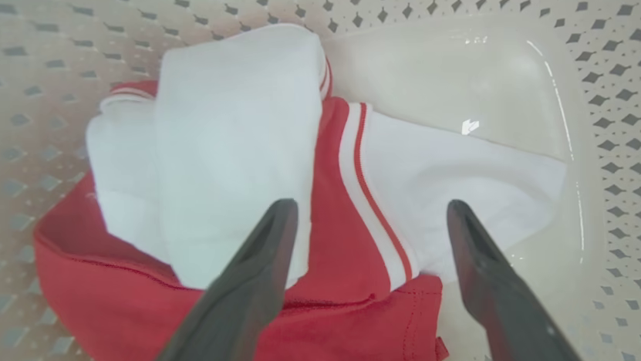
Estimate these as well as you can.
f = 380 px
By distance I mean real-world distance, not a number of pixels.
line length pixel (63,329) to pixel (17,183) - 69 mm
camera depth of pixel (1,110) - 148 mm
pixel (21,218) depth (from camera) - 165 mm
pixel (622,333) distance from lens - 158 mm
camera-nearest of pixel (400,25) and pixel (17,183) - pixel (17,183)
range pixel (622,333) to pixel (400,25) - 208 mm
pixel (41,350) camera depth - 165 mm
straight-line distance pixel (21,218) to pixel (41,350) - 56 mm
